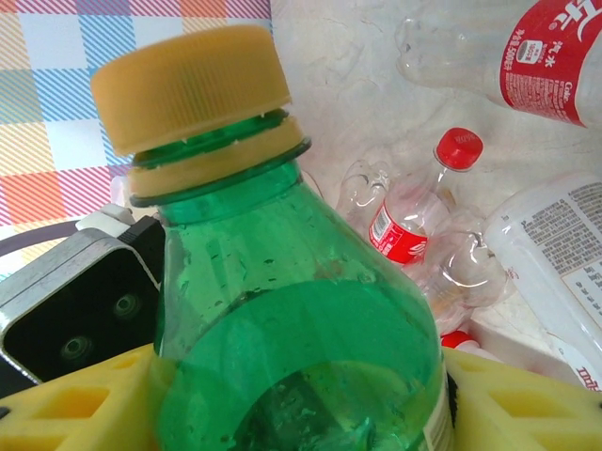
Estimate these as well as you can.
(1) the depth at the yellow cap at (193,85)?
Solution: It's 56 mm away.
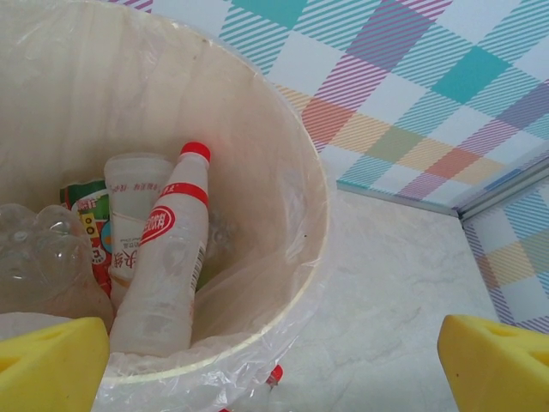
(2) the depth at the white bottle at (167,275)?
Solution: It's 251 mm away.
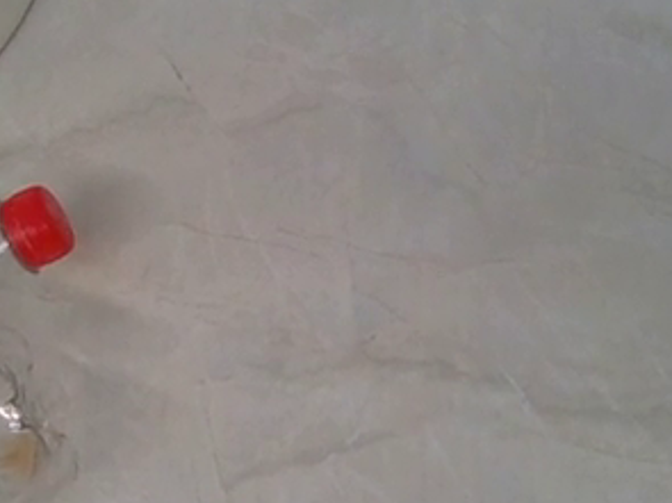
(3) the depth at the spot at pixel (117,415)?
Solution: It's 338 mm away.
